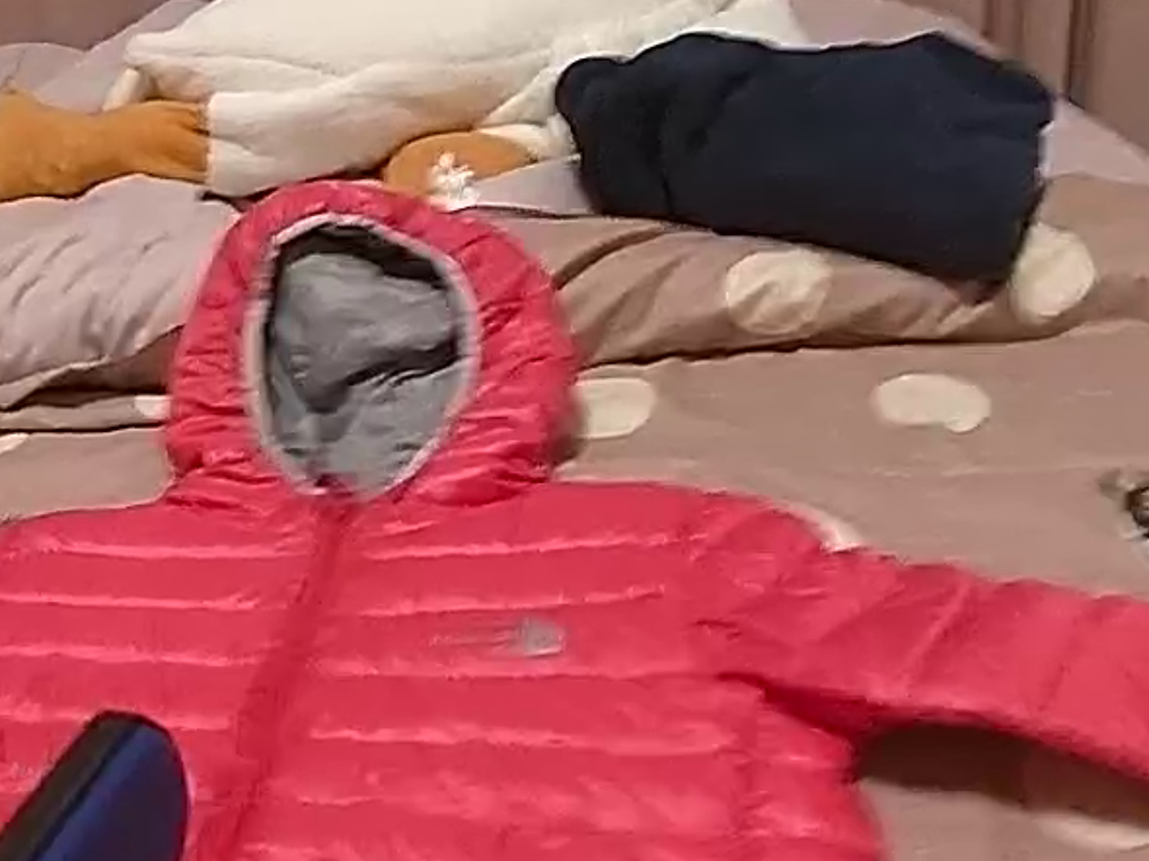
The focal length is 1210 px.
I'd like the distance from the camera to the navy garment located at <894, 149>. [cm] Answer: 73.4 centimetres or so.
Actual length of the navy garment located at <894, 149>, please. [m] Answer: Around 0.310 metres, longest side.
